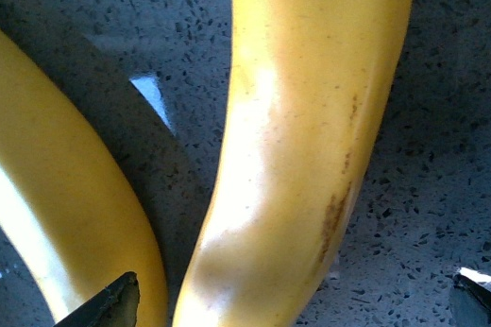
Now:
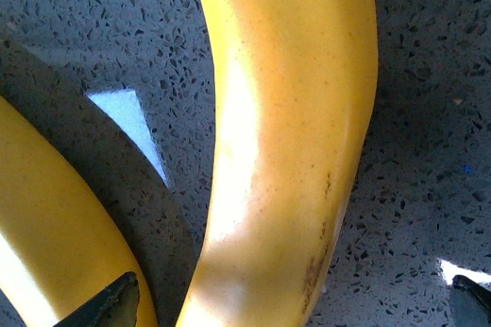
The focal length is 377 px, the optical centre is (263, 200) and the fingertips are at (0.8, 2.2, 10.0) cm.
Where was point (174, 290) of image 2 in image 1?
[184, 250]
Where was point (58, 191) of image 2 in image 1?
[68, 142]
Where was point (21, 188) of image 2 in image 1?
[30, 134]
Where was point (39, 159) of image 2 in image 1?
[51, 108]
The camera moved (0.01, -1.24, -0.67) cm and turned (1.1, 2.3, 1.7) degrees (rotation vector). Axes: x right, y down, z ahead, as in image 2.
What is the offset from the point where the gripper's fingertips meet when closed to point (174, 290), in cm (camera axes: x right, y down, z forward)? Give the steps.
Same point in image 1: (184, 250)
Lens distortion: small
With the camera's turn undone = (184, 250) rotated by (-1.1, -2.3, -1.7) degrees = (169, 260)
Disparity in y = 260 − 290 = -30 px
Pixels from centre = 260 − 200 = 60 px
Depth = (focal length × move down − pixels from centre × move ahead) / disparity = (377 × (-1.24) − 60 × (-0.67)) / (-30) = (-467.48 − (-40.2)) / (-30) = -427.28 / (-30) = 14.2 cm
Right of the camera = (x − centre x) × depth / focal length = (174 − 263) × 14.2 / 377 = -3.4 cm
Down from the camera = (y − centre y) × depth / focal length = (290 − 200) × 14.2 / 377 = 3.4 cm
From the fingertips = (right, down, depth) − fingertips = (-3.4, 3.4, 14.2) − (0.8, 2.2, 10.0) = (-4.2, 1.2, 4.2) cm
Would closing now pinch that exact spot? no
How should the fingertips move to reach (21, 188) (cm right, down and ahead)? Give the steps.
Same point in image 1: (30, 134)
Lens distortion: small
With the camera's turn undone = (30, 134) rotated by (-1.1, -2.3, -1.7) degrees = (7, 147)
Disparity in y = 147 − 188 = -41 px
Pixels from centre = 147 − 200 = -53 px
Depth = (focal length × move down − pixels from centre × move ahead) / disparity = (377 × (-1.24) − (-53) × (-0.67)) / (-41) = (-467.48 − 35.51) / (-41) = -502.99 / (-41) = 12.3 cm
Right of the camera = (x − centre x) × depth / focal length = (21 − 263) × 12.3 / 377 = -7.9 cm
Down from the camera = (y − centre y) × depth / focal length = (188 − 200) × 12.3 / 377 = -0.4 cm
From the fingertips = (right, down, depth) − fingertips = (-7.9, -0.4, 12.3) − (0.8, 2.2, 10.0) = (-8.7, -2.6, 2.3) cm
Would closing now pinch that exact spot? no
